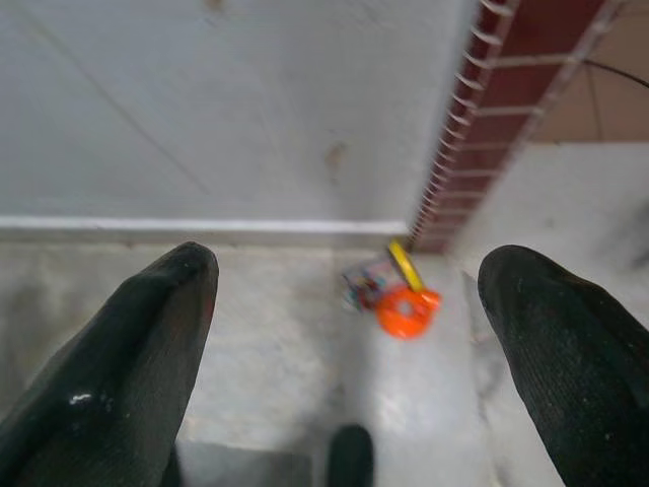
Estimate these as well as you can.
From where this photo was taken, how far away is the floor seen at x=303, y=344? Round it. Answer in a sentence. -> The floor seen at x=303, y=344 appears at a camera distance of 66cm.
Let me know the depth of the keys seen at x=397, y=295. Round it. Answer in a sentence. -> Looking through the camera, the keys seen at x=397, y=295 is about 65cm away.
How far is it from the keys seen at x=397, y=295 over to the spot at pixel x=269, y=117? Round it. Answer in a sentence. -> The segment joining the keys seen at x=397, y=295 and the spot at pixel x=269, y=117 has a length of 38cm.
